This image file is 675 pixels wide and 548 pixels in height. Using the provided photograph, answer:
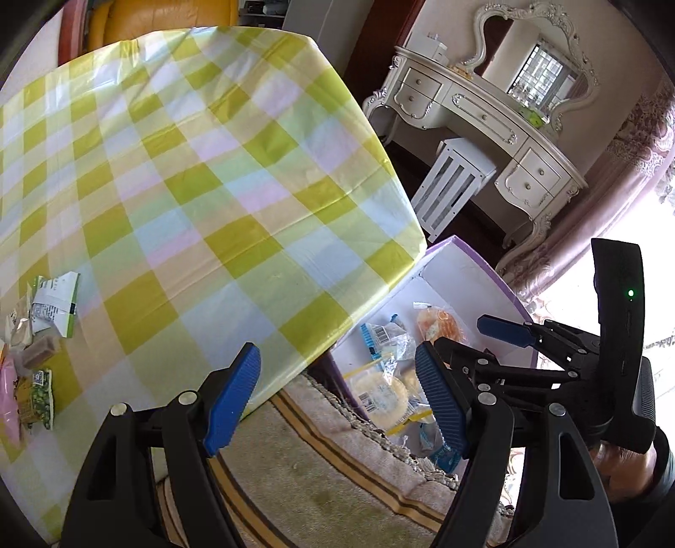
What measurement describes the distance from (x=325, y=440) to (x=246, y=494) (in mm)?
64

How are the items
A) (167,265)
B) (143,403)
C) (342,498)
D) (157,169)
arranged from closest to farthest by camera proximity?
(342,498), (143,403), (167,265), (157,169)

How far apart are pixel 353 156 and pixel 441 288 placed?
288 mm

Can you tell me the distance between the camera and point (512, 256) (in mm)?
1168

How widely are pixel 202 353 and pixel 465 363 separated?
7.11 inches

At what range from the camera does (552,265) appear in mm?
867

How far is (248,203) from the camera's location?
252mm

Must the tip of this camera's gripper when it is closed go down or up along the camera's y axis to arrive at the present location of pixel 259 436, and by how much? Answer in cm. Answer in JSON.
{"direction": "down", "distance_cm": 6.7}

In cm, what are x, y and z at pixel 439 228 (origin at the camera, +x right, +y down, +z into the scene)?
(50.5, -25.9, 121.5)

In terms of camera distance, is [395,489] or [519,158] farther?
[519,158]

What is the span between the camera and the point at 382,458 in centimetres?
14.4

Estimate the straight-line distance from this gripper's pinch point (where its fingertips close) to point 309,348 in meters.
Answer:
0.07

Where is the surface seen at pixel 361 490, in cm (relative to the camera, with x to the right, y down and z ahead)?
(1.3, 12.3, 11.5)

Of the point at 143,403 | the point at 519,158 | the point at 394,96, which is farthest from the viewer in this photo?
the point at 394,96

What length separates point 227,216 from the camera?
236 millimetres

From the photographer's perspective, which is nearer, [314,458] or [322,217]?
[314,458]

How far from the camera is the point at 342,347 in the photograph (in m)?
0.35

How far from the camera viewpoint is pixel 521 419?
0.203ft

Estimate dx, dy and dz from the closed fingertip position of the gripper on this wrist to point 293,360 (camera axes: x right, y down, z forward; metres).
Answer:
(-0.033, 0.025, 0.056)

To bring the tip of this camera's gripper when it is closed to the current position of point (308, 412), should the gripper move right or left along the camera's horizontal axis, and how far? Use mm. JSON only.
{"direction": "left", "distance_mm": 21}

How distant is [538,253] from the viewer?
97.0 cm

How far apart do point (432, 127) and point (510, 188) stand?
0.53 metres

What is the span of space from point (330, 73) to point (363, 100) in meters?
1.33

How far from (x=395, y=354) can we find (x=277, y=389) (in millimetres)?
195

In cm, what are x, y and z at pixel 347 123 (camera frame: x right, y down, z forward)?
(1.1, -19.0, 27.4)

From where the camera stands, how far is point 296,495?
10.7 cm

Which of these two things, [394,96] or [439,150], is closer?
[439,150]
